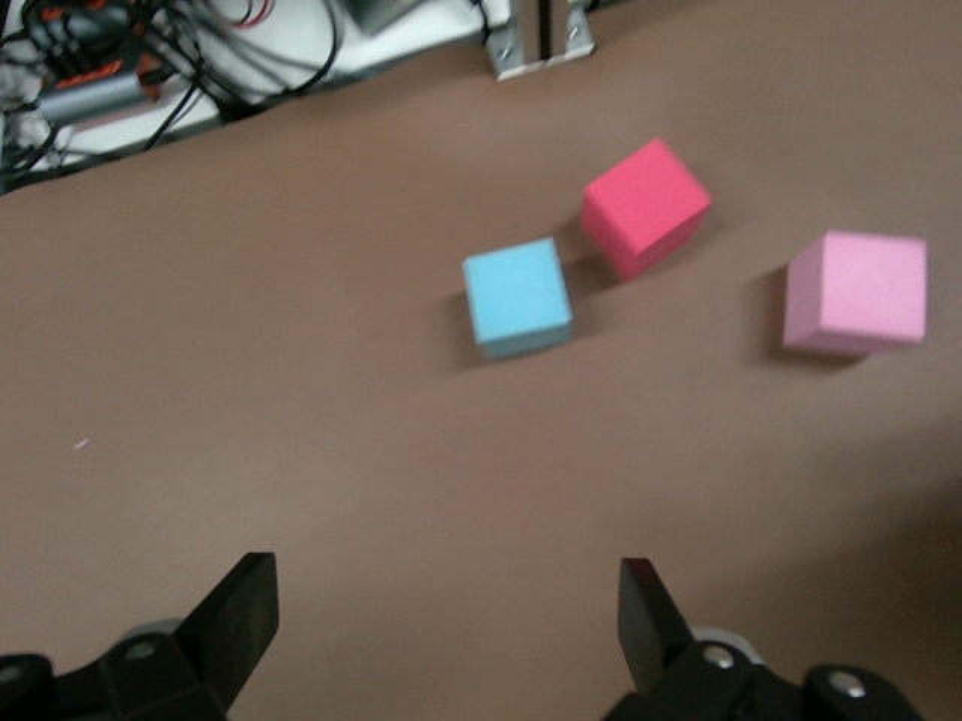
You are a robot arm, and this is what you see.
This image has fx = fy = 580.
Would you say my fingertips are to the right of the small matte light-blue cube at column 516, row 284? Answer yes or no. no
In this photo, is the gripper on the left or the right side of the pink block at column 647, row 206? left
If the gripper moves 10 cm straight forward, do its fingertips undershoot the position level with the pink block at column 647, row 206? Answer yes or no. yes
